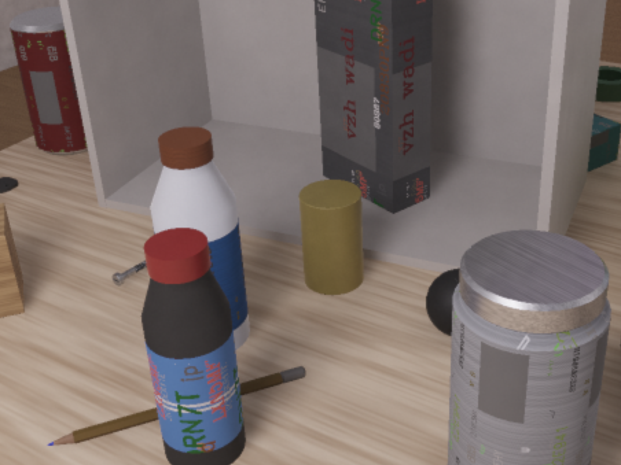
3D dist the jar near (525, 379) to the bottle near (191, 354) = 6.2 inches
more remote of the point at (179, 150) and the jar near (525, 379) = The point at (179, 150)
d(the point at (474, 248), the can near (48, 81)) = 20.0 inches
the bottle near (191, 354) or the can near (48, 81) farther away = The can
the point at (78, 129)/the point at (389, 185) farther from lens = The point at (78, 129)
